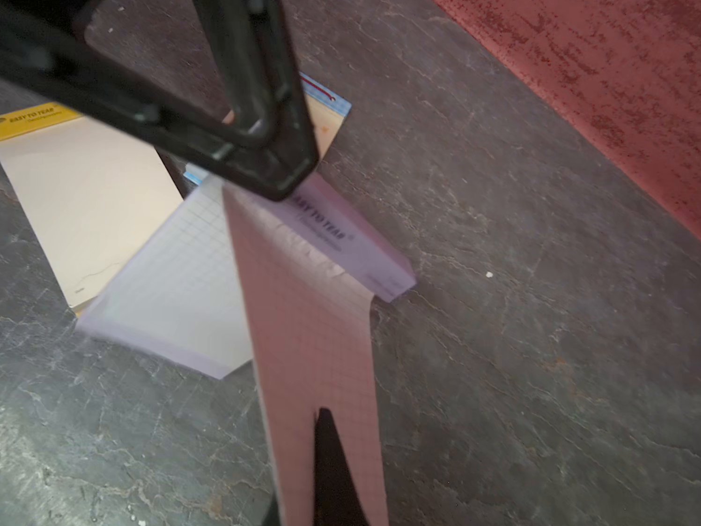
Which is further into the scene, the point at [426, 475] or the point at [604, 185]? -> The point at [604, 185].
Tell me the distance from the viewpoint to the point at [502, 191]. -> It's about 37.0 centimeters away.
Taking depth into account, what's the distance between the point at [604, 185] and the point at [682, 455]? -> That's roughly 27.6 centimeters.
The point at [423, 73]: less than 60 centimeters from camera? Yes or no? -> yes
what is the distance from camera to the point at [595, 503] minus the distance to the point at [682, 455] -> About -5.0 centimeters.
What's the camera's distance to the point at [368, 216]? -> 29.5 centimeters from the camera.
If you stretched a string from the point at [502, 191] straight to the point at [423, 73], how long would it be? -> Looks like 16.3 centimeters.
